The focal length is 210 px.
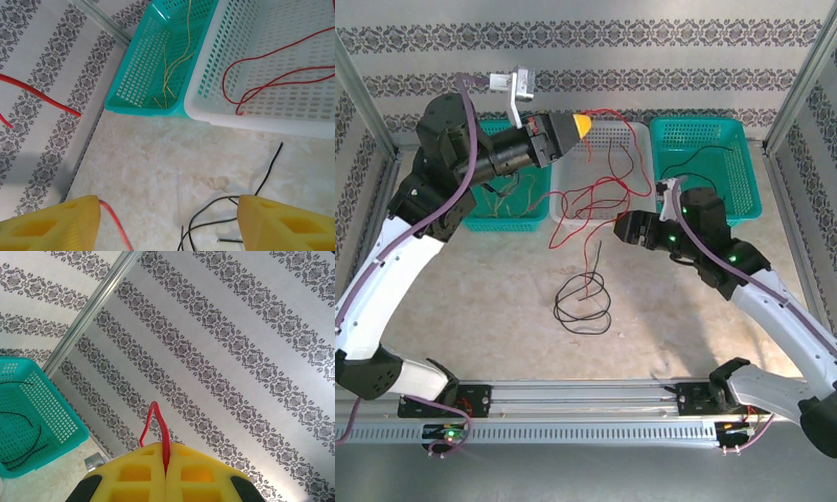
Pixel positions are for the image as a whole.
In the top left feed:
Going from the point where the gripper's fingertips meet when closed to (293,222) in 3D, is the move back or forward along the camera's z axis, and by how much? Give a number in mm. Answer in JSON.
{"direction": "back", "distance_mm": 22}

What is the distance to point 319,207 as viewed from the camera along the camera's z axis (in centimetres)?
26.1

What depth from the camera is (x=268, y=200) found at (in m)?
0.083

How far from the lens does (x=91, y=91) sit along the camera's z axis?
79.0 centimetres

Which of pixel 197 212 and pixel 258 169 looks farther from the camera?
pixel 197 212

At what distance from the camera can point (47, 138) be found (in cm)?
69.5

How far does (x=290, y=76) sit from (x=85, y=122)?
686 millimetres

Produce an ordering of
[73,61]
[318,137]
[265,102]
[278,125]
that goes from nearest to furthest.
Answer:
[318,137] → [278,125] → [265,102] → [73,61]

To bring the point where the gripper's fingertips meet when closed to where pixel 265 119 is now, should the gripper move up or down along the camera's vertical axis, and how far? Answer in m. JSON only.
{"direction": "up", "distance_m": 0.044}

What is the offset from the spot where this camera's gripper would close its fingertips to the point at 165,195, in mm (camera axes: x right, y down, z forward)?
(-5, 105, 332)

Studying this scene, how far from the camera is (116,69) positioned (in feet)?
2.814

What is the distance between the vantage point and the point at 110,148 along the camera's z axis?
0.627 metres

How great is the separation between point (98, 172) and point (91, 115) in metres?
0.274

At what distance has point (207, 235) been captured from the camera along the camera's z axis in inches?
13.37

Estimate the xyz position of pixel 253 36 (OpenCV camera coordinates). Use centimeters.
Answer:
(17.5, -18.5, 41.6)

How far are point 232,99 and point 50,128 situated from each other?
61.0 cm

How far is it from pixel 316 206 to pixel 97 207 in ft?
0.953

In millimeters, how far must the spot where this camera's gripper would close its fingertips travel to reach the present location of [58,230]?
46

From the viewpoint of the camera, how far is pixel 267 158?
0.326 m

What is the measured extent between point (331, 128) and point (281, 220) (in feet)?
0.582

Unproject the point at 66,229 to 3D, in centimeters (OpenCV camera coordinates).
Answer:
(-3.2, 3.2, 6.4)

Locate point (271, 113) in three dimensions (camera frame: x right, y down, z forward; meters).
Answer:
(0.174, -0.024, 0.341)

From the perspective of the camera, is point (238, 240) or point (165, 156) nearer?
point (238, 240)

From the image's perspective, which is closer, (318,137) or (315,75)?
(318,137)

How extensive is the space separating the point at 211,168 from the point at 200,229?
10.7cm

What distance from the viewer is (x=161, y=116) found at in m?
0.528

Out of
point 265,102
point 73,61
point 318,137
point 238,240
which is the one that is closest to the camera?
point 318,137
